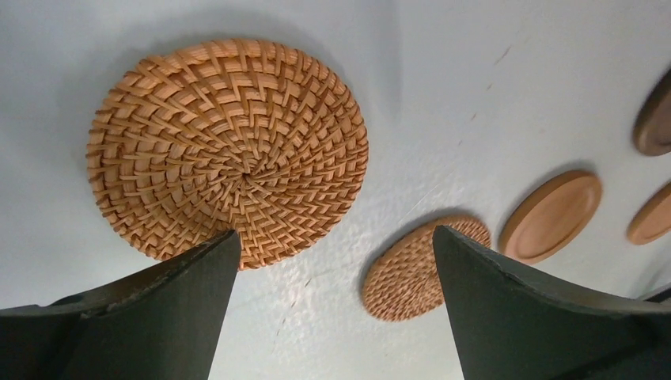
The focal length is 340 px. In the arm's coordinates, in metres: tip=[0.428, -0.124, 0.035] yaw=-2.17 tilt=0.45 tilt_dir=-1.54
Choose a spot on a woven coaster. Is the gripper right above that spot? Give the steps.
Woven coaster: pixel (230, 151)
Spot straight below the gripper: (323, 214)
Offset right in the picture ≈ -0.036 m
Offset up in the picture ≈ 0.040 m
Picture right, in the arm's axes = (cos(yaw), sin(yaw)) = (cos(-2.17), sin(-2.17)) = (-0.564, -0.826)
Picture up, in the arm's axes = (-sin(yaw), cos(yaw)) = (0.826, -0.564)
Move = offset right × picture right + offset up × picture up = -0.036 × (-0.564, -0.826) + 0.040 × (0.826, -0.564) = (0.053, 0.007) m
New position = tip + move = (0.428, -0.124) + (0.053, 0.007) = (0.481, -0.117) m
Distance to move = √(0.053² + 0.007²) = 0.053 m
Lined up (within 0.02 m)? 0.053 ≥ 0.02, so no
